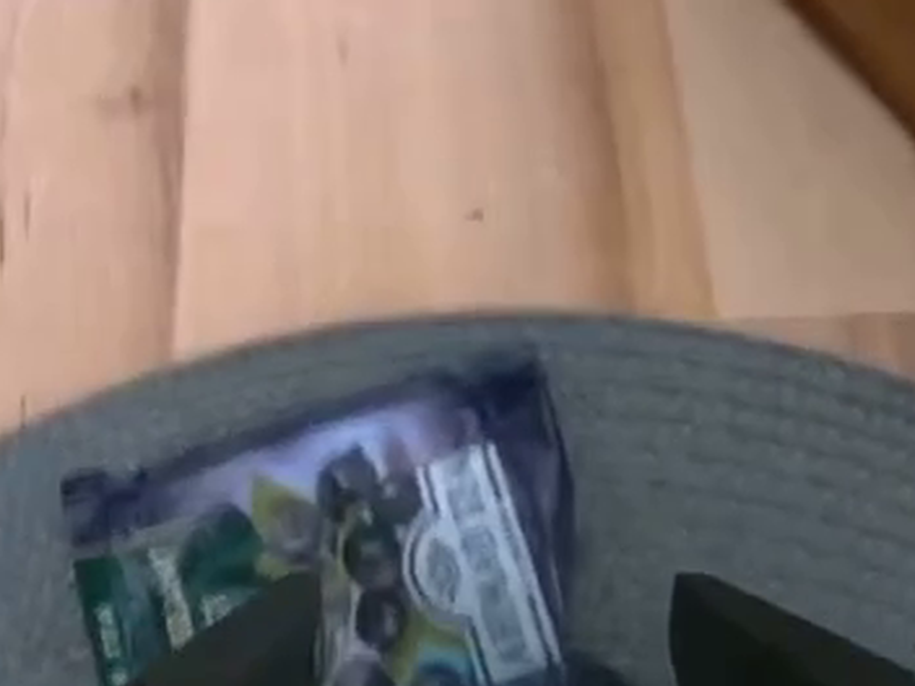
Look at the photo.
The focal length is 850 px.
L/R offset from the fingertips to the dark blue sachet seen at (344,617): left 2.2 centimeters
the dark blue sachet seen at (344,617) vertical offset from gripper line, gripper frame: down 0.5 centimeters
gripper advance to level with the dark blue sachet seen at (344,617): 0.6 centimeters
